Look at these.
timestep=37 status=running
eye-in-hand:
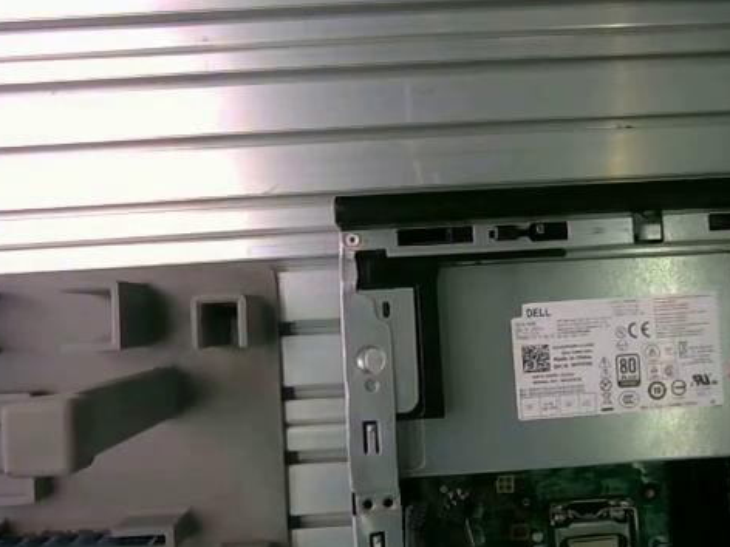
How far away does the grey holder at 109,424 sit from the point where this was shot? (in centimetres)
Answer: 27.4 cm
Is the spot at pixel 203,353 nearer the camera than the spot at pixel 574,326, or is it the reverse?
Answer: The spot at pixel 574,326
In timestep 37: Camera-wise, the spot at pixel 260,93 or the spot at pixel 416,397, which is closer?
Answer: The spot at pixel 416,397
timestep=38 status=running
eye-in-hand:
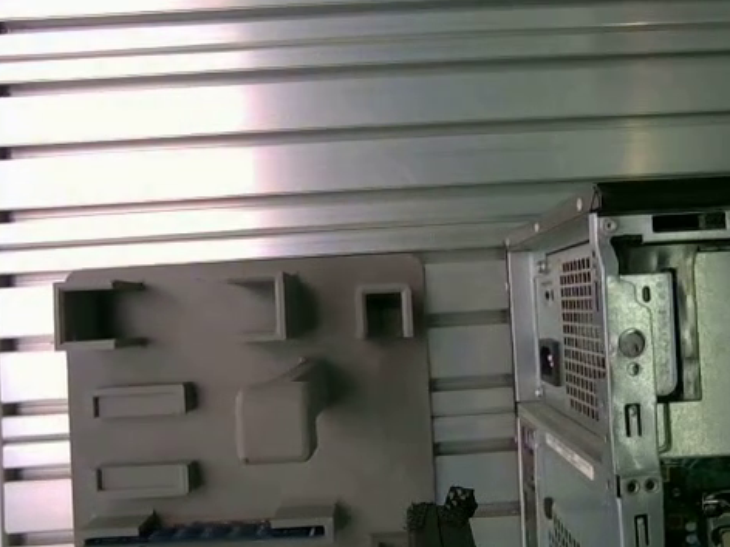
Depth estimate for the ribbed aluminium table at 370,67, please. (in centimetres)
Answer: 38.8 cm
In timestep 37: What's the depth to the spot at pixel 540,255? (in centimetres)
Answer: 21.9 cm
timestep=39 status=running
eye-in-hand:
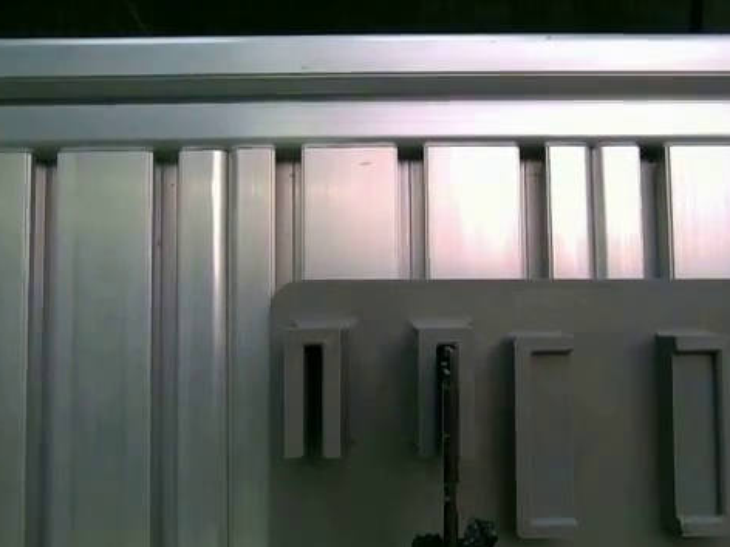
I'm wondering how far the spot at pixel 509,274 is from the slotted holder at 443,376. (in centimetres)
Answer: 4.4 cm
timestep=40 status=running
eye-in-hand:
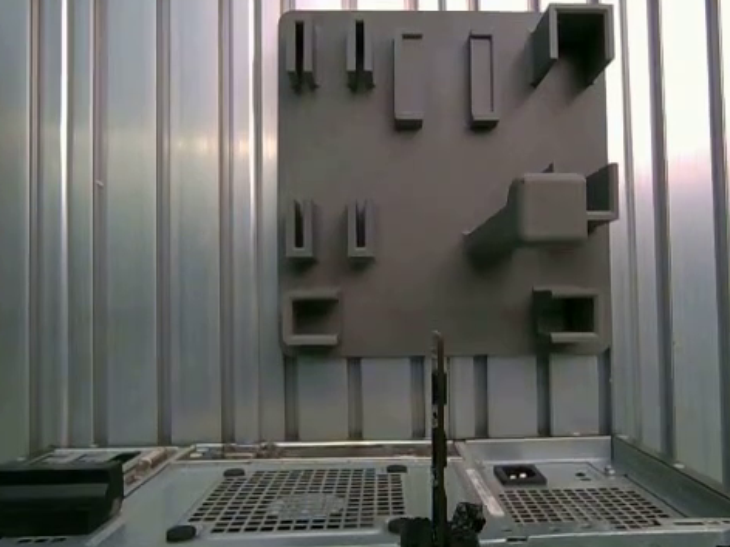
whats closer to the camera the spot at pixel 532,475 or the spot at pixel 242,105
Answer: The spot at pixel 532,475
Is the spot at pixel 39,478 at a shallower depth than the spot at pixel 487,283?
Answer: Yep
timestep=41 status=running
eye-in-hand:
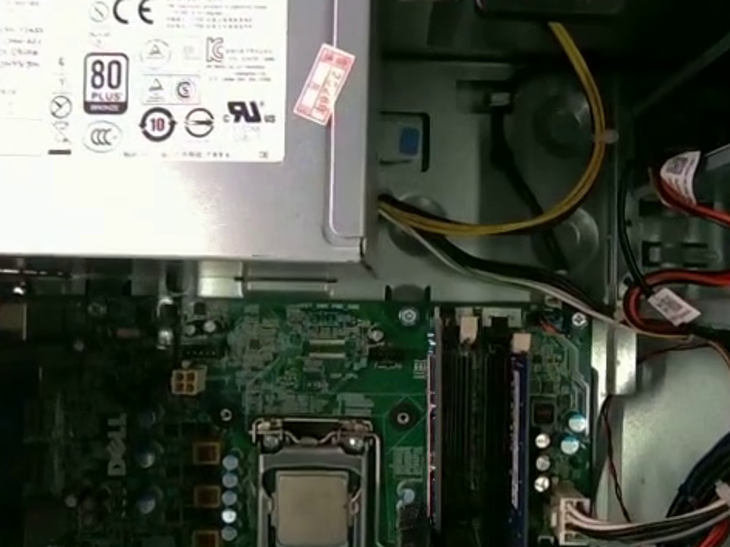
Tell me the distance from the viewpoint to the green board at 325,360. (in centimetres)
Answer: 26.0 cm
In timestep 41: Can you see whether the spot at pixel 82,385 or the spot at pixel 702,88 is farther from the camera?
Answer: The spot at pixel 82,385
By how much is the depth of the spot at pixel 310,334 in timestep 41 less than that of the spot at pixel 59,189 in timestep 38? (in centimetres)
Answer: 13.1 cm
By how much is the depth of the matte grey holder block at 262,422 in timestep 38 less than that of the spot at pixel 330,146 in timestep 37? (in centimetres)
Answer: 15.4 cm
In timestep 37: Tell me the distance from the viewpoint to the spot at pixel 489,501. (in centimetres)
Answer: 35.4 cm
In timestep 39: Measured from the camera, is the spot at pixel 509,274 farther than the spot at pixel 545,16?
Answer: Nope
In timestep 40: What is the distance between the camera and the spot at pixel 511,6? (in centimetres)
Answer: 39.4 cm
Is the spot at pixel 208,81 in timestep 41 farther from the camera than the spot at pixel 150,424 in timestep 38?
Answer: Nope
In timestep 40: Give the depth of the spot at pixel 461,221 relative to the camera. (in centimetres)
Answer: 38.0 cm
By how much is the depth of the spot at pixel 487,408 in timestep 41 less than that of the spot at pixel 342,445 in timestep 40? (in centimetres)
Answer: 11.6 cm
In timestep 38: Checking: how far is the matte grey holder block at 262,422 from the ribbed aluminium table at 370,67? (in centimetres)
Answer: 24.6 cm
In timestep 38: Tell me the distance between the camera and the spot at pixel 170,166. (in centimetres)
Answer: 39.0 cm
